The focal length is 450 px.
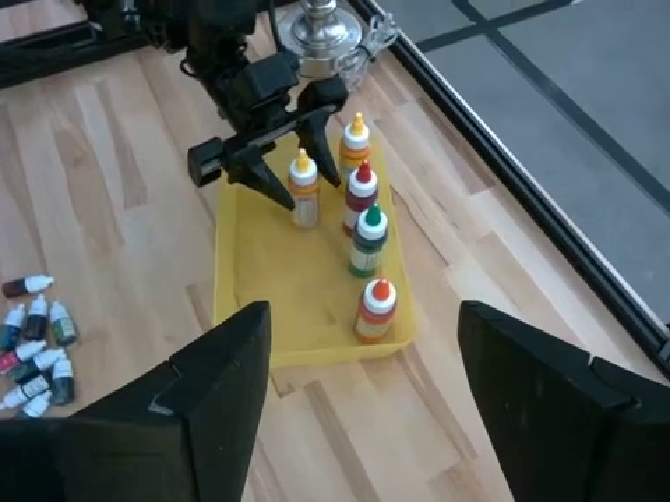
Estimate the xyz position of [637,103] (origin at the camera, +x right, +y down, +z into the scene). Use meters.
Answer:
(1.239, -0.605, 1.845)

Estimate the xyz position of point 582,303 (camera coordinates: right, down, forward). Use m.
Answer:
(0.273, 0.058, 0.500)

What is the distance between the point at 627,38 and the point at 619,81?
12.44 inches

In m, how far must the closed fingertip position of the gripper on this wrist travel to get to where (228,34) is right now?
0.381

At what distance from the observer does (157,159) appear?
22.75 inches

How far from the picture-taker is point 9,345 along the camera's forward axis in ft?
1.461

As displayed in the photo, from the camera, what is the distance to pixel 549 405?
0.075 m

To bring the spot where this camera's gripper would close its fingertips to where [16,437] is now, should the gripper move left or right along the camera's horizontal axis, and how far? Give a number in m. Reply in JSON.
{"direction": "left", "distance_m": 0.034}

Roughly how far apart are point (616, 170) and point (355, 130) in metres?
1.592

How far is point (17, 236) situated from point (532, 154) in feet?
5.439

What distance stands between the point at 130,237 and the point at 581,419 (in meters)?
0.533

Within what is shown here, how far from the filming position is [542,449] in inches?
3.03

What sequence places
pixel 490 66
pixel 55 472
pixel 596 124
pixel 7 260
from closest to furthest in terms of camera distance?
pixel 55 472 → pixel 7 260 → pixel 596 124 → pixel 490 66

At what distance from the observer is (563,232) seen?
0.526 metres

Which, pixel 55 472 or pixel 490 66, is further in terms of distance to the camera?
pixel 490 66

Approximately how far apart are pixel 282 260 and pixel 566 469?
0.455 meters

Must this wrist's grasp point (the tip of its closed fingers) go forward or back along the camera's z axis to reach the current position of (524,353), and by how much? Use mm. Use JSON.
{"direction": "back", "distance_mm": 28}

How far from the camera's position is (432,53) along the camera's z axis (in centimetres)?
195.5

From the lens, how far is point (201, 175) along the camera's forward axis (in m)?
0.424

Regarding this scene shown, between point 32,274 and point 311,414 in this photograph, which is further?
point 32,274

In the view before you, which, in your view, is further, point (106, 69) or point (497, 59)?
point (497, 59)

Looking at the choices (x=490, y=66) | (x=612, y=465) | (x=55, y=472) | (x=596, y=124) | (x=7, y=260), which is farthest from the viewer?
(x=490, y=66)

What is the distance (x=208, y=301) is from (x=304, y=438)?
17.4 centimetres

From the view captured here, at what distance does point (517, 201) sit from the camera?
56.3cm

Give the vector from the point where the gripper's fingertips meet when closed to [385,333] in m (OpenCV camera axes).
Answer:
(0.040, 0.064, 0.338)

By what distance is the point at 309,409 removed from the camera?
440mm

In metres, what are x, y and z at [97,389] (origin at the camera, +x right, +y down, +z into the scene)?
(-0.234, 0.136, 0.441)
